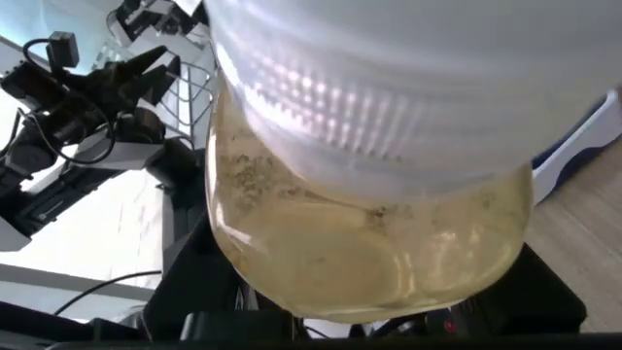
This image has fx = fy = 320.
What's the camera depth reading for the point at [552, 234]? It's 30.4 centimeters away.
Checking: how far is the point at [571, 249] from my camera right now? Its depth is about 29.0 centimeters.
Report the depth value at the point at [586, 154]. Around 28.5 centimeters.
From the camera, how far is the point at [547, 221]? That's 31.2 centimeters.
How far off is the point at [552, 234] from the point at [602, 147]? It's about 9.1 centimeters.
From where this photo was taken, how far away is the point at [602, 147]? Estimated at 29.0 centimeters.
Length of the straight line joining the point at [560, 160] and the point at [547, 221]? approx 7.1 centimeters
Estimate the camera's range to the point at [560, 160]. Its depth is about 27.5 centimeters.
